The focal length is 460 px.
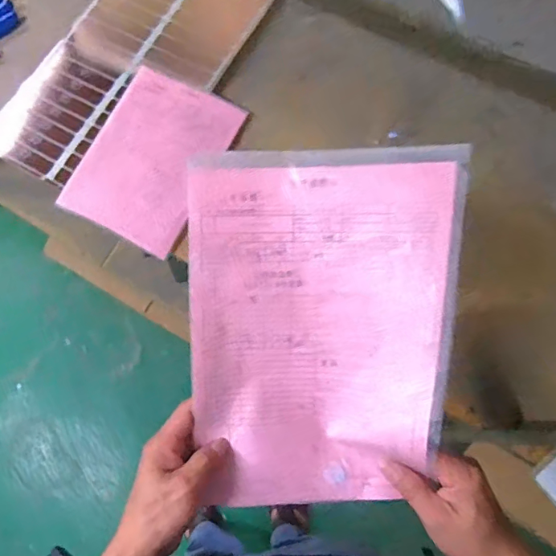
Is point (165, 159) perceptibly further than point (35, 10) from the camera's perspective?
No

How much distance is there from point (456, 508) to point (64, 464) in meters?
1.29

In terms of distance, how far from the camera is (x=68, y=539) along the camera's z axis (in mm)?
1215

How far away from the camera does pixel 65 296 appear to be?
1465 millimetres

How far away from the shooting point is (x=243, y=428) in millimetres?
412

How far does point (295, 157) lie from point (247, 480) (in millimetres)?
284

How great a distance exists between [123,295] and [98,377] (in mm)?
282

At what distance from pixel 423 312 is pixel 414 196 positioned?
9.2cm

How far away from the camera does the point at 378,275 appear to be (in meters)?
0.41

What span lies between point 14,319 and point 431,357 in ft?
4.81

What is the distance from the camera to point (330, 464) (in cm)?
42.8

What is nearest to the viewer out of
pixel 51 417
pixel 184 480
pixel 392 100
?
pixel 184 480

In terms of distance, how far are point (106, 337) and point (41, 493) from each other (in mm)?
527

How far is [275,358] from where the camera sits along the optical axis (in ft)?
1.38

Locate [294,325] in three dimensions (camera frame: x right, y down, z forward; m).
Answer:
(0.011, 0.044, 0.419)

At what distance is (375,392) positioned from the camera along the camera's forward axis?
41.1 centimetres

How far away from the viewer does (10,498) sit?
4.115 feet

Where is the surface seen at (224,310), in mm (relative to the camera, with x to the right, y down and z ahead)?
(-49, 30, 403)

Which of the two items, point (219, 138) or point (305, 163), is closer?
point (305, 163)

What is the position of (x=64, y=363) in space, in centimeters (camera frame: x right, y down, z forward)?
(-70.3, 28.1, 139.7)

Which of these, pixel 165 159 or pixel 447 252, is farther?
pixel 165 159

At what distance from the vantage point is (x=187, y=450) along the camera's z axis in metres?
0.39

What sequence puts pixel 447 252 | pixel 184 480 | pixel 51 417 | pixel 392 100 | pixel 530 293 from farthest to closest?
pixel 51 417, pixel 392 100, pixel 530 293, pixel 447 252, pixel 184 480
